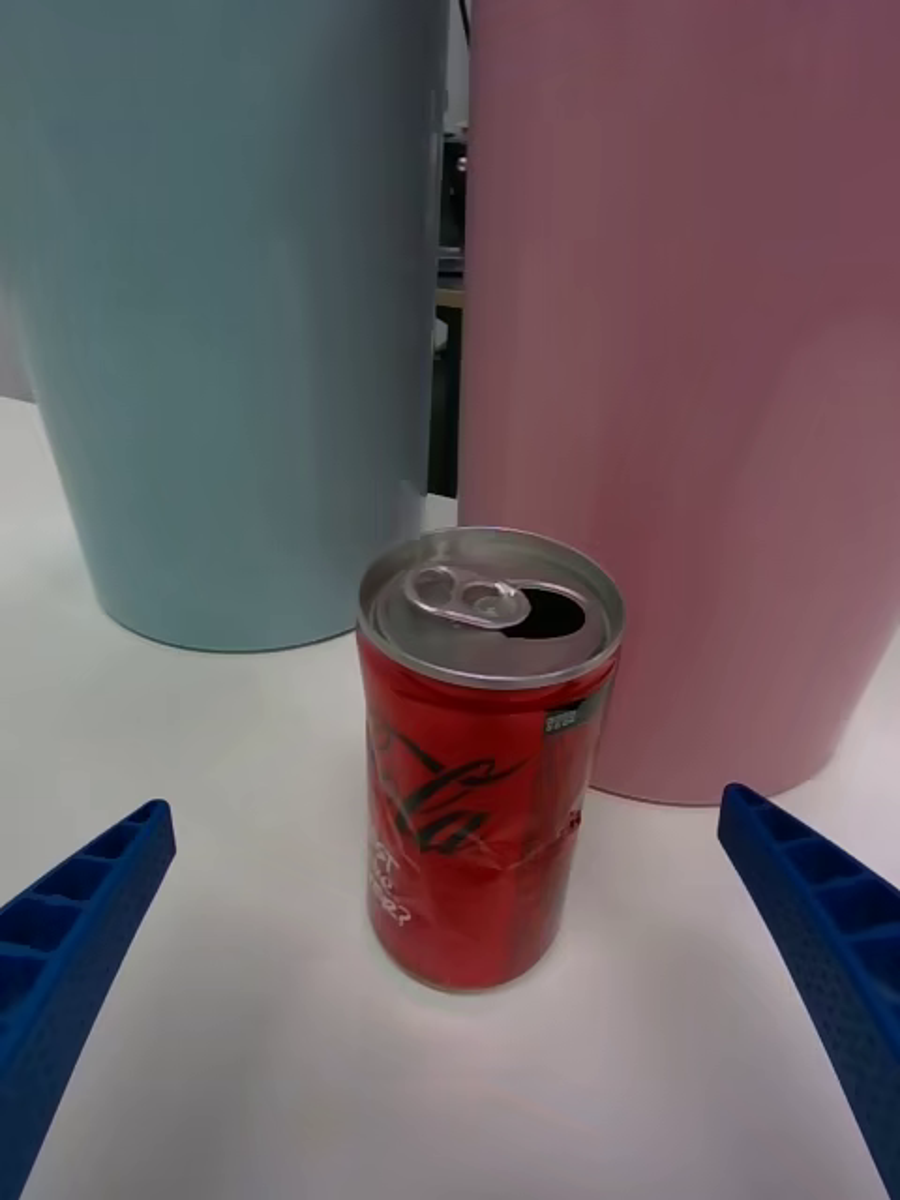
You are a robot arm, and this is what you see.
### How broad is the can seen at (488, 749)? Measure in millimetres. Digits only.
46

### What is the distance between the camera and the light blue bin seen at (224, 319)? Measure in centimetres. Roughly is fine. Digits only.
21

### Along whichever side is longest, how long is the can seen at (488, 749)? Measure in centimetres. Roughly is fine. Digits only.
11

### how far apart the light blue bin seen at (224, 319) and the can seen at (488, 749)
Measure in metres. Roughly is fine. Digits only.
0.16

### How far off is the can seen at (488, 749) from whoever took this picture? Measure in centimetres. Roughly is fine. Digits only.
13

